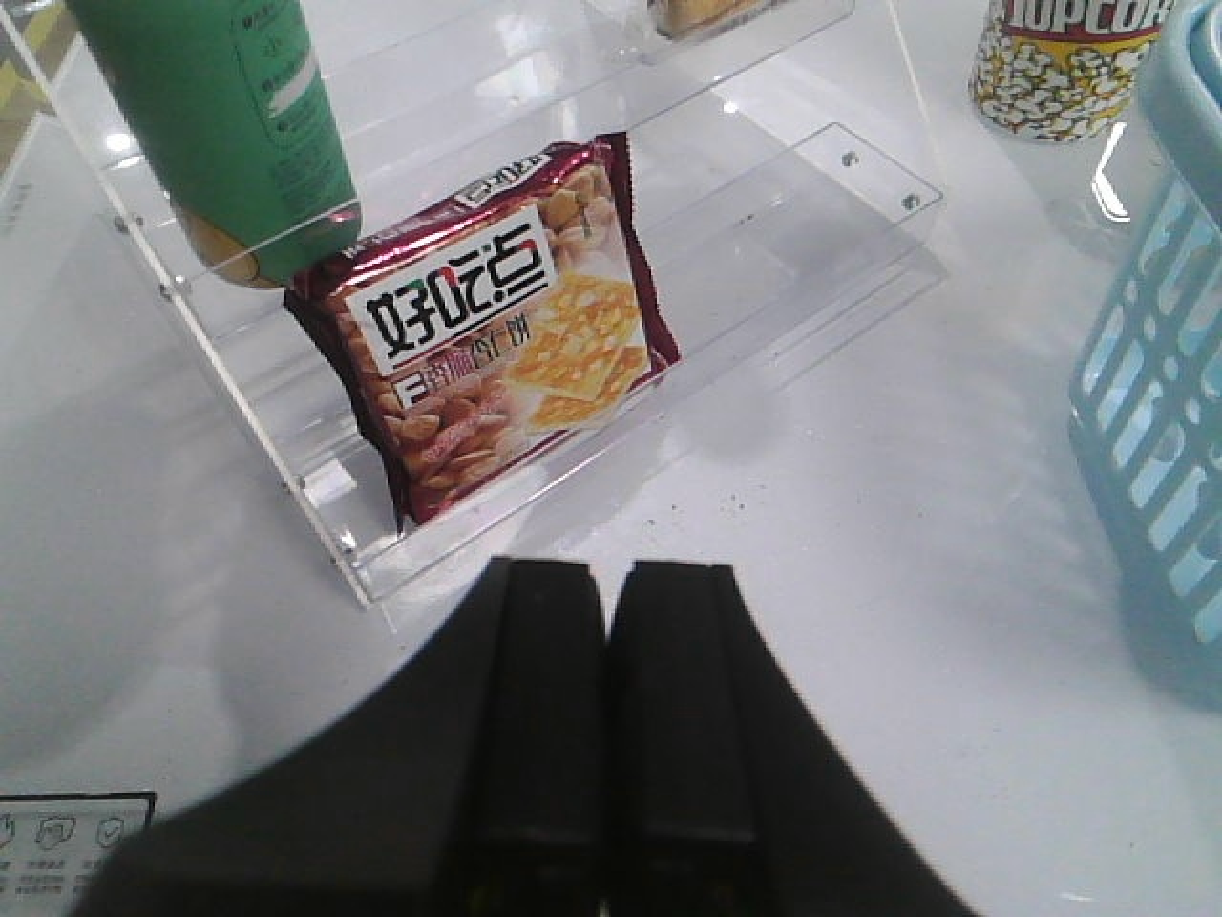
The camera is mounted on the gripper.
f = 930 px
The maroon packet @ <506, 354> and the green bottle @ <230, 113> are 13.0 cm apart.
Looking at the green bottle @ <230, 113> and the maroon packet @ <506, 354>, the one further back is the maroon packet.
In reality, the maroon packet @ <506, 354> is 13.5 cm wide.
